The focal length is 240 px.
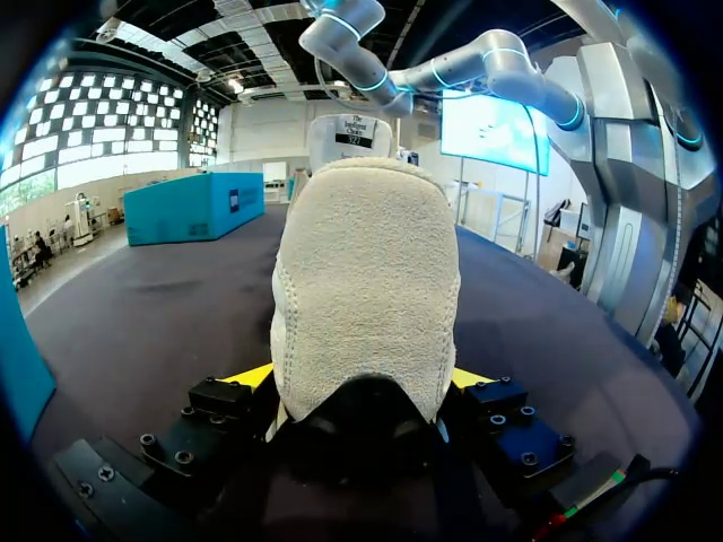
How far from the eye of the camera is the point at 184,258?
323mm

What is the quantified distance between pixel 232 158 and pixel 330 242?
28.269 feet

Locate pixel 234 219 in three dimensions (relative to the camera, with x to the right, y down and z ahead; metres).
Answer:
(-0.299, -0.137, 0.505)

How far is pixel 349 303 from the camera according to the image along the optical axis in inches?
2.63

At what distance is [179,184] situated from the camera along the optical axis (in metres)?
0.361

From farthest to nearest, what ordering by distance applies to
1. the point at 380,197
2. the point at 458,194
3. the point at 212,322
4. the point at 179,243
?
the point at 458,194
the point at 179,243
the point at 212,322
the point at 380,197

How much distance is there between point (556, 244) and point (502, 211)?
1.095 m

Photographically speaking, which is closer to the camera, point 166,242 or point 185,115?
point 166,242

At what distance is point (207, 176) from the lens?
368 mm

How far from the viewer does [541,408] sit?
0.105 m

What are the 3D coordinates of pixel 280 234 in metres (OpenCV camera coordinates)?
(-0.164, -0.088, 0.474)

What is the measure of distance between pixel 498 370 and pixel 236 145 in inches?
340.37

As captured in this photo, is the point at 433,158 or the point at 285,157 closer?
the point at 433,158

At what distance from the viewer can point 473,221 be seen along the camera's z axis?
388.7cm

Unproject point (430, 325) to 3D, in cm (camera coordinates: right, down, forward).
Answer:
(2.1, 1.5, 6.8)

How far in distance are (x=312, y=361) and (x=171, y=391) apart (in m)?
0.122

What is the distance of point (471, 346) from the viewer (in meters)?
0.172

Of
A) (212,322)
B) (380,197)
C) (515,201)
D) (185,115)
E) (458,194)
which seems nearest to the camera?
(380,197)

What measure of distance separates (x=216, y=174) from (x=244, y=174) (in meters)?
0.164

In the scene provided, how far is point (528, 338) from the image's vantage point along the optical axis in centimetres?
17.7

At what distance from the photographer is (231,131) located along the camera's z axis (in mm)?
6066

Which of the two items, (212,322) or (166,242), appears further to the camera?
(166,242)

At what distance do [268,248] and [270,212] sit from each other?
1.408ft
